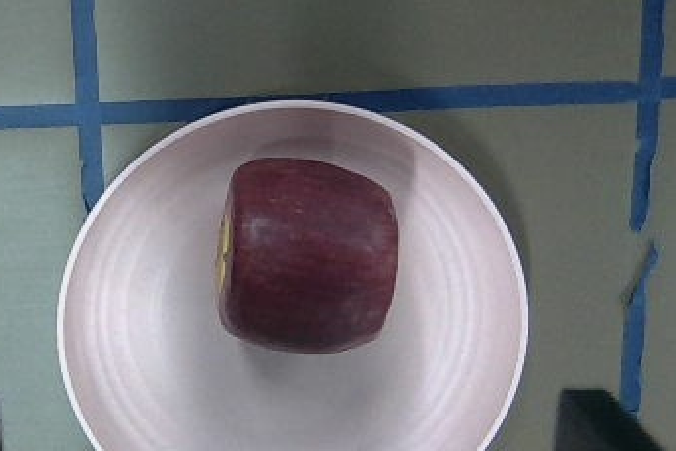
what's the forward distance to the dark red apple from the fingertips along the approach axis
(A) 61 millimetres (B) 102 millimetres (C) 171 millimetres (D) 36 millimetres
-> C
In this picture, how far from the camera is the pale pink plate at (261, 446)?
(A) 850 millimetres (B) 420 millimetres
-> B
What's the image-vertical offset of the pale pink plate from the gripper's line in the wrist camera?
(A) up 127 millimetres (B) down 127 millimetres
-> B
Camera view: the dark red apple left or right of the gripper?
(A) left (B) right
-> B
